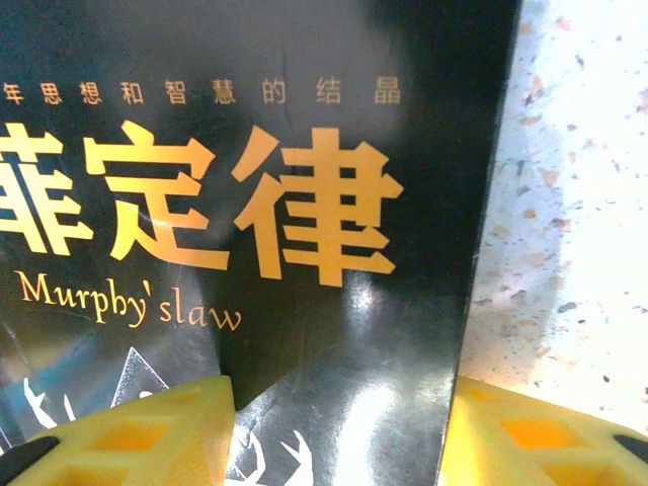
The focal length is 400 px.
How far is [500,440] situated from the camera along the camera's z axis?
62 mm

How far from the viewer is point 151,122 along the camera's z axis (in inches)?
2.80

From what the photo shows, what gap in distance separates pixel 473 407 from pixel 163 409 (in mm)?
57

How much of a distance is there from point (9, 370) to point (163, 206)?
0.283 ft

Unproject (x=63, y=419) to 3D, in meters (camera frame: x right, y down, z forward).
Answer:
(-0.079, 0.052, 0.118)

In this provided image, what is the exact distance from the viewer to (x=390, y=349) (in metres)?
0.076

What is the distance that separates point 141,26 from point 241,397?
78mm

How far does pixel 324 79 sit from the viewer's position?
6.2 cm

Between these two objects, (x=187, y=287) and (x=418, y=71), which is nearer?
(x=418, y=71)

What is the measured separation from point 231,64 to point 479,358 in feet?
0.255

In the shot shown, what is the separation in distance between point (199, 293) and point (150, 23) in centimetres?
5.0

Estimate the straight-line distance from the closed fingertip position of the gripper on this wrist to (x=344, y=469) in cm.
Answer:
1.9

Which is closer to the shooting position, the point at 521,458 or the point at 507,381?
the point at 521,458

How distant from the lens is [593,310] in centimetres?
7.6

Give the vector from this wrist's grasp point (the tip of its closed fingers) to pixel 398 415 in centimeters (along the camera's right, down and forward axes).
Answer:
(1.4, 0.1, -1.1)

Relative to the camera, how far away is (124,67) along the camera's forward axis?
69 mm

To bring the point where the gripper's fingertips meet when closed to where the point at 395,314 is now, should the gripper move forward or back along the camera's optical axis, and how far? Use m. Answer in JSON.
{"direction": "back", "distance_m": 0.020}

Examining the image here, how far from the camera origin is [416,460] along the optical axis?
87mm

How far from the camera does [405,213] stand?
0.065m

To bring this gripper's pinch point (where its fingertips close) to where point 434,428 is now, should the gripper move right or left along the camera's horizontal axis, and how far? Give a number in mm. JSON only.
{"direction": "right", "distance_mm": 21}

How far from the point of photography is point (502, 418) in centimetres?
7.0

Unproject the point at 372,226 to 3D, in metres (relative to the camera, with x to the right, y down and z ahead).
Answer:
(0.008, -0.004, 0.068)

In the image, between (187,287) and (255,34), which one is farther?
(187,287)

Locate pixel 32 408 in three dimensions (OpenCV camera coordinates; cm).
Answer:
(-9.1, 5.0, 12.2)

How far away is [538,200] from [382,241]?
0.095 feet
